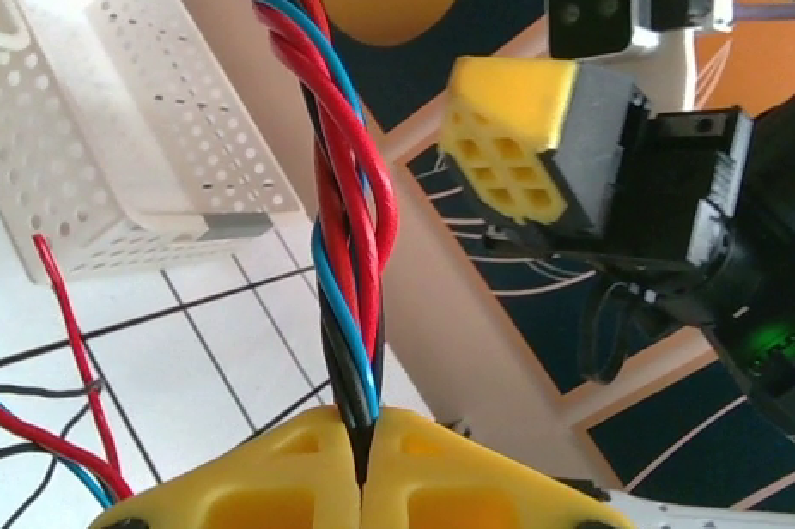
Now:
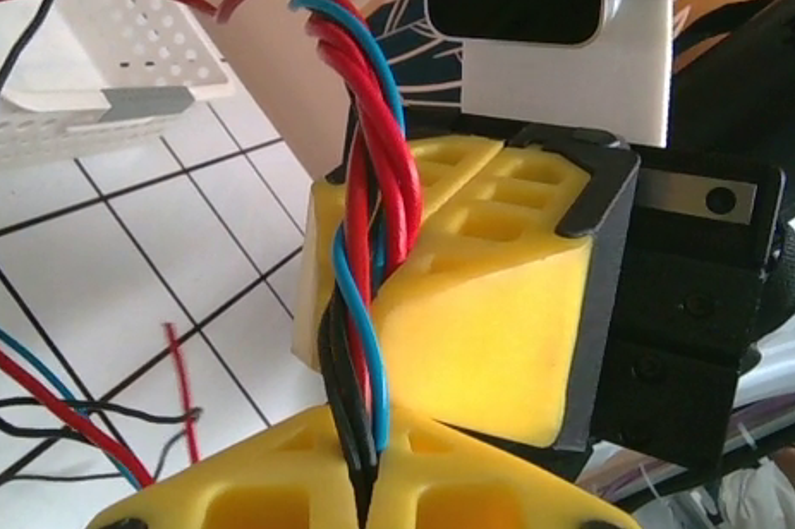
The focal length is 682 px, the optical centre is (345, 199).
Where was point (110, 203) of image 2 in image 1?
[188, 311]
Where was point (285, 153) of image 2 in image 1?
hidden
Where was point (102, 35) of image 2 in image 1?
[190, 160]
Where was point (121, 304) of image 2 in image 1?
[192, 405]
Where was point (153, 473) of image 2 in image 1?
out of view
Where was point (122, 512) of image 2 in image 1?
on the gripper
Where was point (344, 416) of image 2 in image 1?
on the gripper
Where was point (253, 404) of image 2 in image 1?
hidden
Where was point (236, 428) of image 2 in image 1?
out of view
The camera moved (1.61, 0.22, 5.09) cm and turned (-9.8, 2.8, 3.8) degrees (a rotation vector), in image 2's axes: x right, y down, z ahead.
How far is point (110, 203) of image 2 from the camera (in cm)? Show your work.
In image 1: (188, 311)
Lens distortion: small
Corrected for the turn = (188, 311) rotated by (9.8, -2.8, -3.8) degrees = (159, 205)
Parallax in x = 159 - 110 = 49 px
Pixels from centre = 159 - 345 = -186 px
Depth = (focal length * move right - pixels from centre * move ahead) / parallax = (682 * 1.61 - (-186) * 5.09) / 49 = (1098.02 - (-946.74)) / 49 = 2044.76 / 49 = 41.7 cm
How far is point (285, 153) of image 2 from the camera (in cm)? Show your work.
In image 1: hidden, so can't triangulate
Depth: about 67.9 cm
